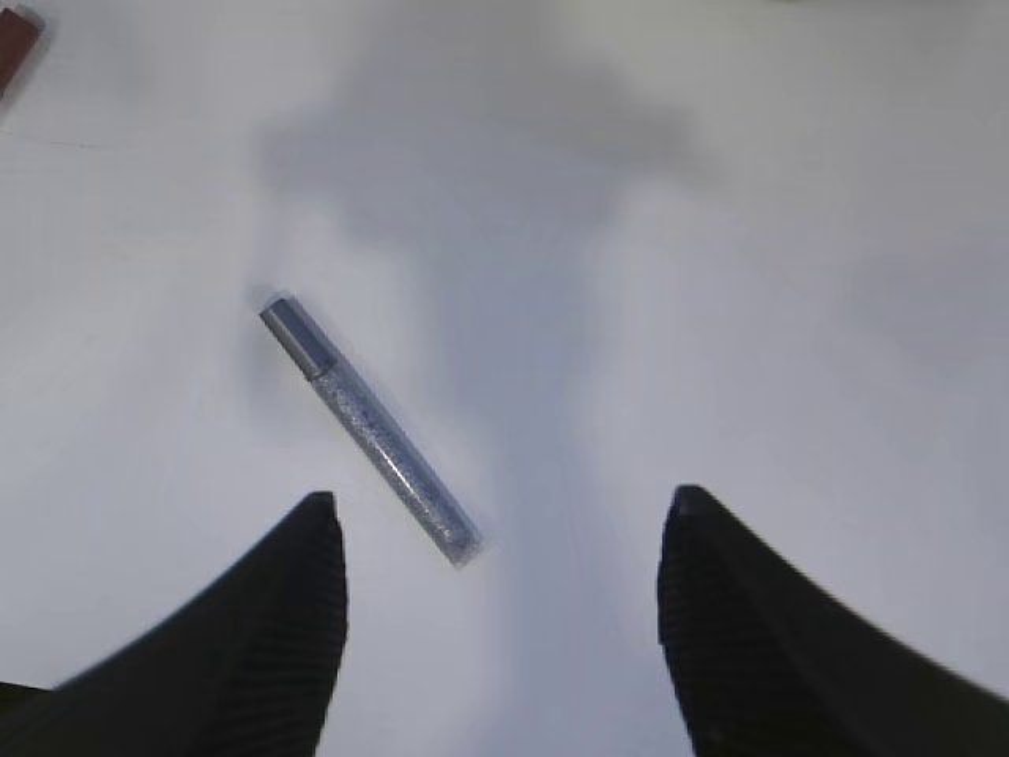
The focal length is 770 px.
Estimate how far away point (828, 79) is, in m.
0.33
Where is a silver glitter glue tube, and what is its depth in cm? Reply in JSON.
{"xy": [335, 379], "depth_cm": 30.1}
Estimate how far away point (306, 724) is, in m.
0.10
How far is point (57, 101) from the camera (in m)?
0.29
